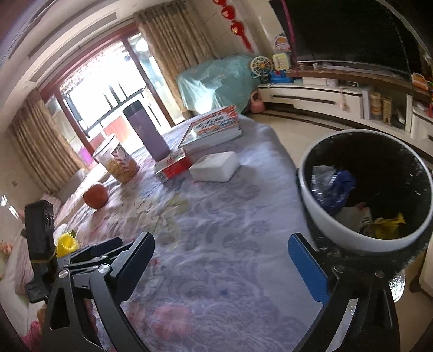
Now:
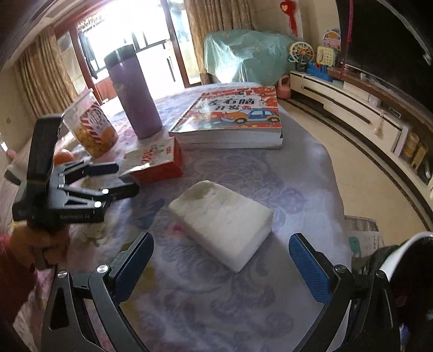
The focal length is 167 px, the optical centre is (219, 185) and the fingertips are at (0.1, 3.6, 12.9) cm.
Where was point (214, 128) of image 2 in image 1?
[203, 136]
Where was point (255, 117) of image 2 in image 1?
[224, 124]
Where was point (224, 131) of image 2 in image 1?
[208, 136]
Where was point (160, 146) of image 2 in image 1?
[175, 154]
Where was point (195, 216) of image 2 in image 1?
[202, 165]
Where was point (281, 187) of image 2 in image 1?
[243, 150]
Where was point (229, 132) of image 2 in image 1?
[212, 135]
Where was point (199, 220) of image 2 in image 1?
[204, 165]
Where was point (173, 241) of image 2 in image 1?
[194, 187]
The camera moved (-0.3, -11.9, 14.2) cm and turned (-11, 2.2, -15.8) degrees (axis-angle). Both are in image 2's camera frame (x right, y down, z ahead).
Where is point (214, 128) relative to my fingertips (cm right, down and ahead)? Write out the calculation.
Same point in image 1: (203, 136)
Lens distortion: small
Without the rotation = (203, 136) rotated by (11, -2.2, 15.8) degrees = (215, 95)
Disparity in y = 95 - 128 = -33 px
Pixels from centre = 95 - 185 = -90 px
Depth = (focal length * move down - pixels from centre * move ahead) / disparity = (167 * (-11.9) - (-90) * 14.2) / (-33) = (-1987.3 - (-1278)) / (-33) = -709.3 / (-33) = 21.5 cm
Right of the camera ~ -0.7 cm
Down from the camera ~ -7.8 cm
From the fingertips = (right, down, depth) - fingertips = (-0.7, -7.8, 21.5) - (0.1, 3.6, 12.9) = (-0.8, -11.4, 8.6) cm
Between the fingers? no
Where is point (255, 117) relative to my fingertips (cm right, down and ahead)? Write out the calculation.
Same point in image 1: (224, 124)
Lens distortion: small
Without the rotation = (224, 124) rotated by (11, -2.2, 15.8) degrees = (240, 88)
Disparity in y = 88 - 117 = -29 px
Pixels from centre = 88 - 185 = -97 px
Depth = (focal length * move down - pixels from centre * move ahead) / disparity = (167 * (-11.9) - (-97) * 14.2) / (-29) = (-1987.3 - (-1377.4)) / (-29) = -609.9 / (-29) = 21.0 cm
Right of the camera ~ 4.9 cm
Down from the camera ~ -9.4 cm
From the fingertips = (right, down, depth) - fingertips = (4.9, -9.4, 21.0) - (0.1, 3.6, 12.9) = (4.8, -13.0, 8.1) cm
Between the fingers? no
